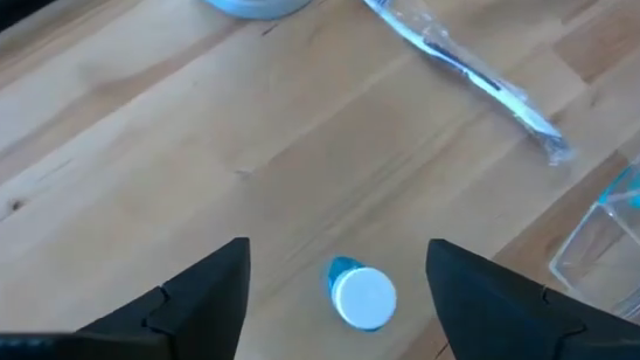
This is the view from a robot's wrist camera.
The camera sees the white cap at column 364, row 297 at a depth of 141 mm.
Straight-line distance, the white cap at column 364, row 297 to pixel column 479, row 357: 64 mm.
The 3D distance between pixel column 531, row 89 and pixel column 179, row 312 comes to 286 mm.
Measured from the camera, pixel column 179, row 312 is 62 mm away.
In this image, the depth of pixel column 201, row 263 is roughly 84 mm.
